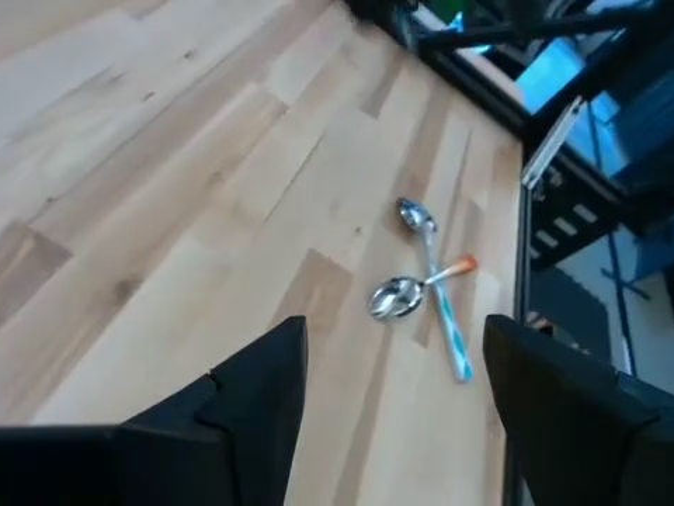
How distant is the point at (x=600, y=279) from the point at (x=431, y=49)?
A. 2.152 m B. 1.284 m
Answer: A
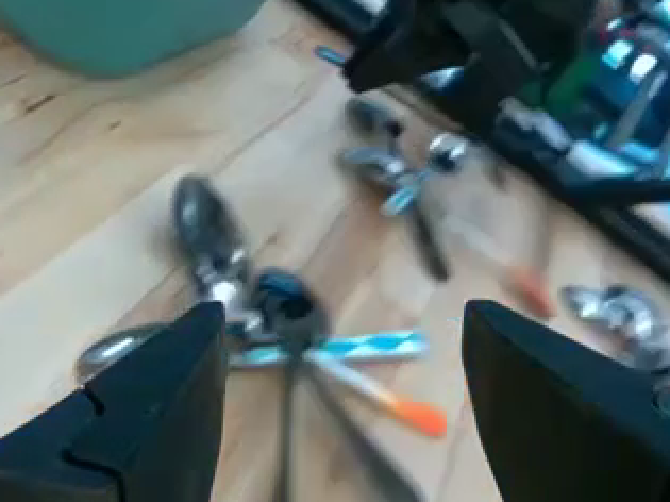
How distant is the point at (x=290, y=349) from the point at (x=113, y=20)?
A. 0.214 m B. 0.111 m
Answer: A
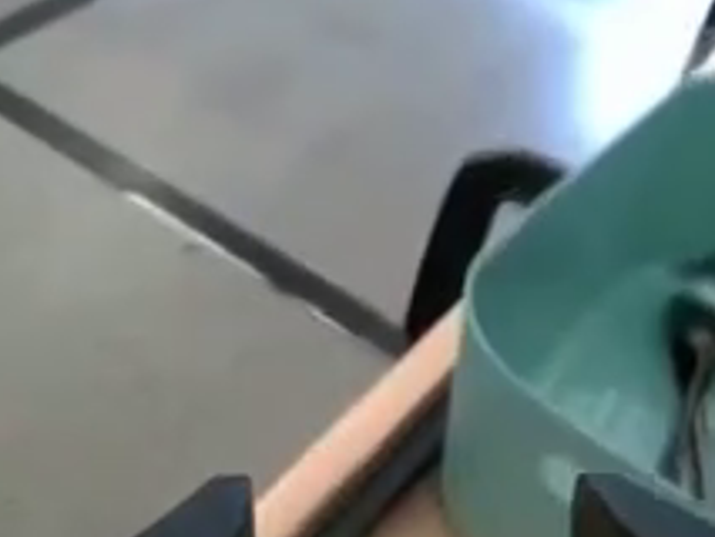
How distant is the point at (x=626, y=15) from the point at (x=62, y=421)?
A. 1.713 m B. 0.804 m
Answer: A
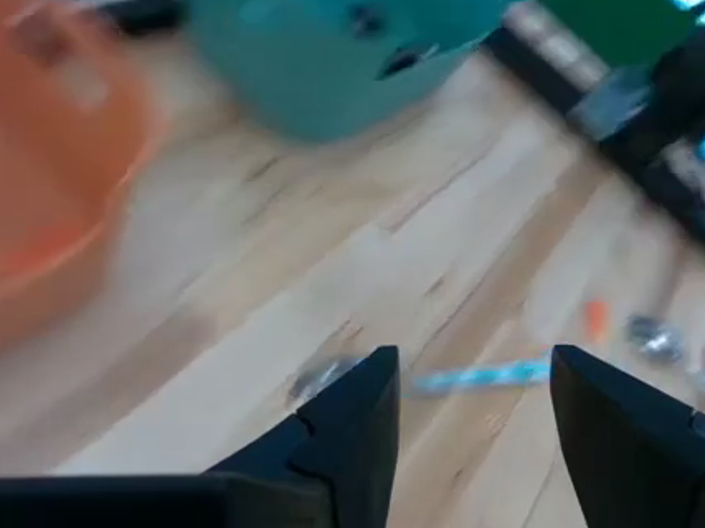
How distant is the point at (x=179, y=292) from the point at (x=146, y=179)?
A. 0.087 m B. 0.130 m C. 0.058 m
Answer: A
